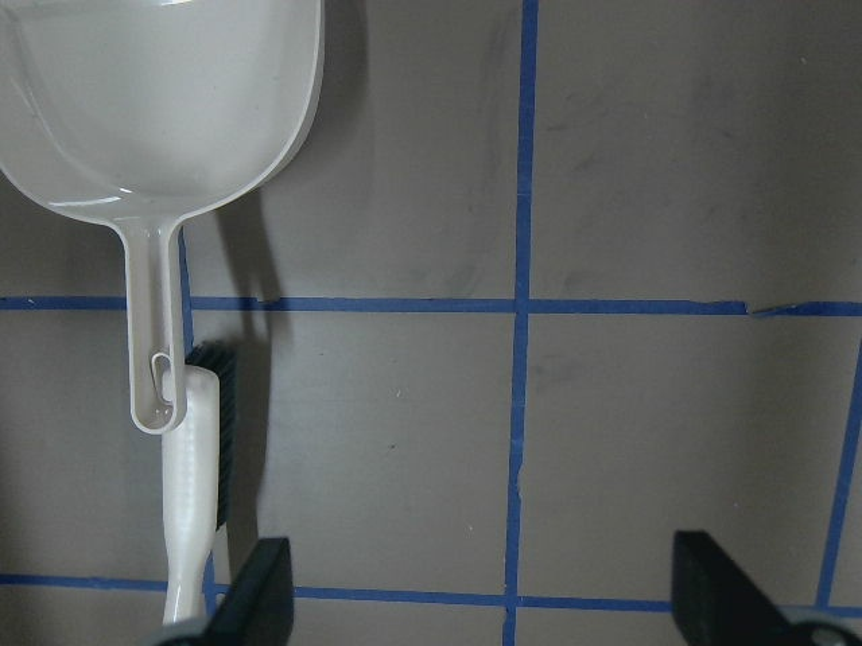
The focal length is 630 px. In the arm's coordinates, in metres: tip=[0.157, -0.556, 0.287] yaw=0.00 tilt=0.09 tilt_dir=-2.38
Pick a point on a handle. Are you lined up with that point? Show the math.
Handle: pixel (154, 302)
Spot straight below the gripper: (478, 339)
Error right in the picture ~ -0.193 m
Error up in the picture ~ 0.040 m
Picture right, in the arm's axes = (cos(yaw), sin(yaw)) = (cos(0.00), sin(0.00)) = (1.000, 0.000)
Picture up, in the arm's axes = (-sin(yaw), cos(yaw)) = (0.000, 1.000)
Move = error right * picture right + error up * picture up = -0.193 * (1.000, 0.000) + 0.040 * (0.000, 1.000) = (-0.193, 0.040) m
Goal = tip + move = (0.157, -0.556) + (-0.193, 0.040) = (-0.036, -0.516) m
Length of the move = sqrt((-0.193)**2 + 0.040**2) = 0.197 m
Lined up (within 0.02 m)? 0.197 >= 0.02, so no
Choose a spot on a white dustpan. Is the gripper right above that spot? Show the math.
White dustpan: pixel (148, 111)
Spot straight below the gripper: (478, 339)
Error right in the picture ~ -0.222 m
Error up in the picture ~ 0.163 m
Picture right, in the arm's axes = (cos(yaw), sin(yaw)) = (cos(0.00), sin(0.00)) = (1.000, 0.000)
Picture up, in the arm's axes = (-sin(yaw), cos(yaw)) = (0.000, 1.000)
Move = error right * picture right + error up * picture up = -0.222 * (1.000, 0.000) + 0.163 * (0.000, 1.000) = (-0.222, 0.163) m
Goal = tip + move = (0.157, -0.556) + (-0.222, 0.163) = (-0.065, -0.393) m
Length of the move = sqrt((-0.222)**2 + 0.163**2) = 0.275 m
Lined up (within 0.02 m)? 0.275 >= 0.02, so no
